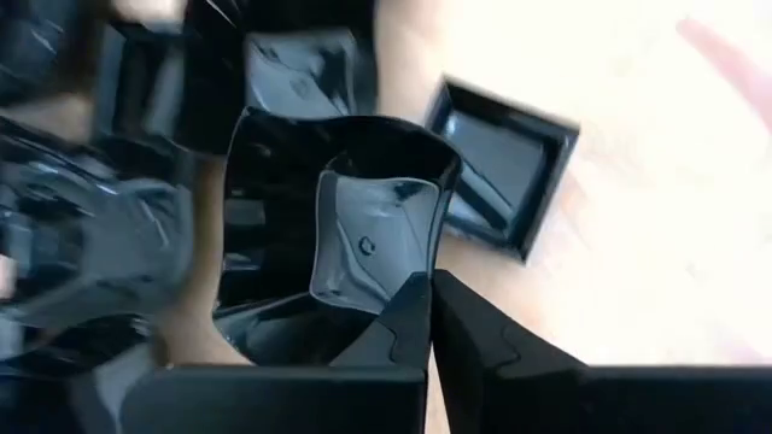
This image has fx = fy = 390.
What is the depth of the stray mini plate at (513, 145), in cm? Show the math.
Actual span ≈ 6.1 cm
Edge pixels: (459, 235), (511, 107)
Span in the image = √((511 − 459)² + (235 − 107)²) = 138 px
Depth = focal length × actual span / span in the image = 390 × 6.1 / 138 = 17.2 cm
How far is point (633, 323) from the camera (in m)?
0.17
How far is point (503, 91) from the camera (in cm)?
18.5
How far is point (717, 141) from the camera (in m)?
0.17
